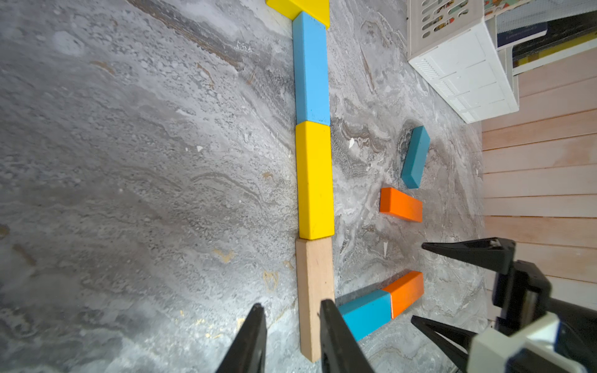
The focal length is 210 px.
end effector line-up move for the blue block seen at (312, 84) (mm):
15 right and 83 up
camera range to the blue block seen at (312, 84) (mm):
172
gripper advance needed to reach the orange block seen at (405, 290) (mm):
115
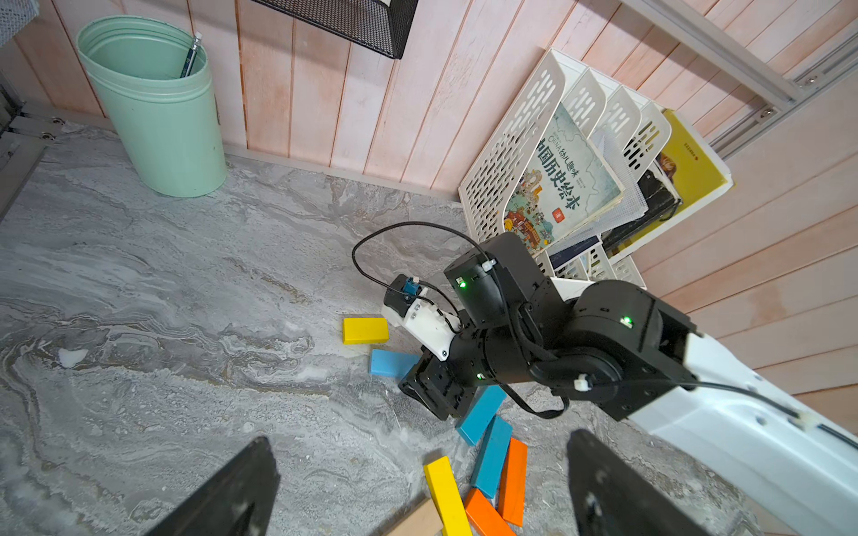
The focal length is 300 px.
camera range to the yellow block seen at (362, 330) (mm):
402
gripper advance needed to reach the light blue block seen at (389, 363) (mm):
239
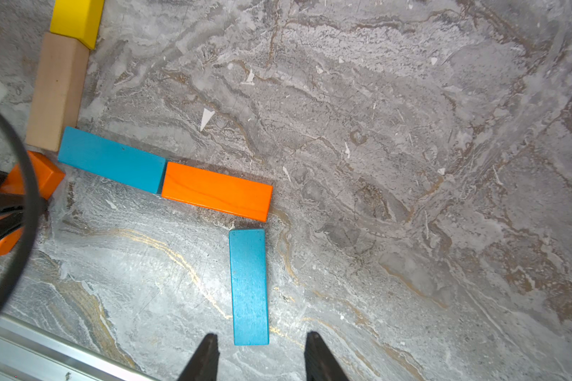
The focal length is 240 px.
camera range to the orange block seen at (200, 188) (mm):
200
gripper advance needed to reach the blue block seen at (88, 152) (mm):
138
